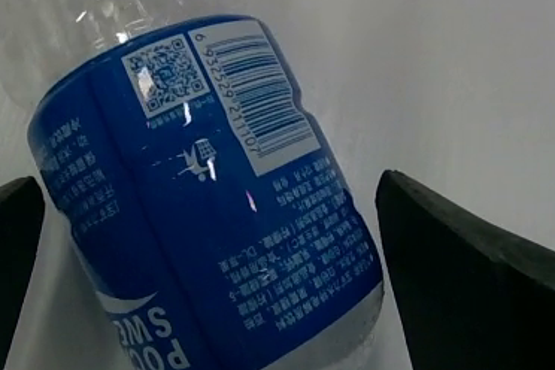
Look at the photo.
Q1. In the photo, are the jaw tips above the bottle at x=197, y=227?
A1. yes

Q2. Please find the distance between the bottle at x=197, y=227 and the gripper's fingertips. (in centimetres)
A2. 4.1

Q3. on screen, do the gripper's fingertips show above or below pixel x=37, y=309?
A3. above

